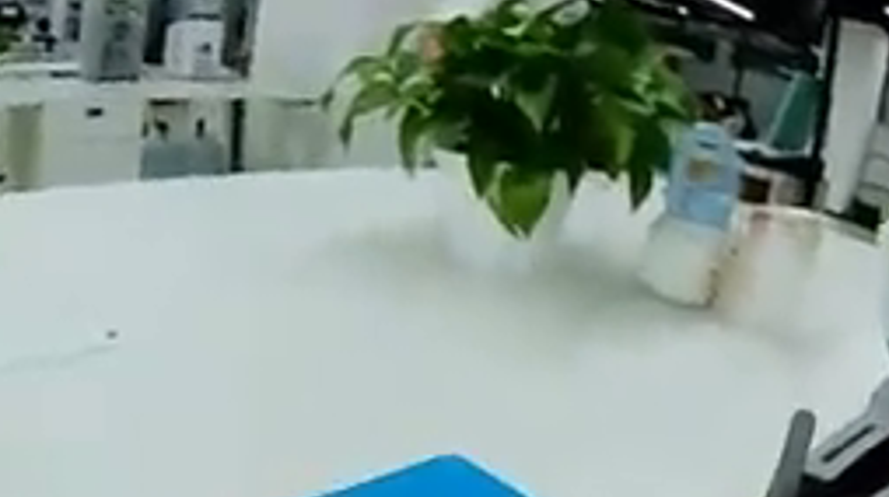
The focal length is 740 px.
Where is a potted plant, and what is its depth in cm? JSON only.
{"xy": [516, 96], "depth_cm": 68.0}
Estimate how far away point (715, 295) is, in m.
0.806
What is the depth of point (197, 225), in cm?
84.1
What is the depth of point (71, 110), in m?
2.216
